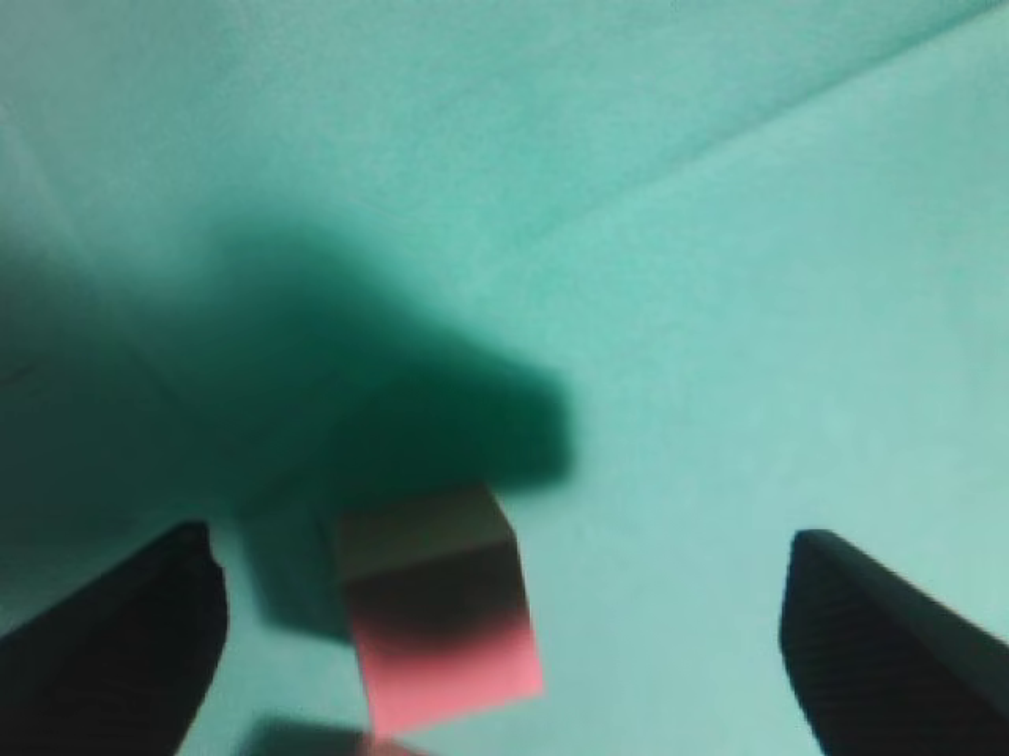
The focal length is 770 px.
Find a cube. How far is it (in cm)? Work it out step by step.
Location: (429, 566)
Edge pixels: (414, 501), (461, 713)
Size in the image = √((461 - 414)² + (713 - 501)²) = 217 px
True size ≈ 3.8 cm
Depth = focal length × true size / size in the image = 770 × 3.8 / 217 = 13.5 cm
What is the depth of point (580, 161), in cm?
14.8
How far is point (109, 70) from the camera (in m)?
0.128
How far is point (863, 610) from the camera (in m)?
0.096
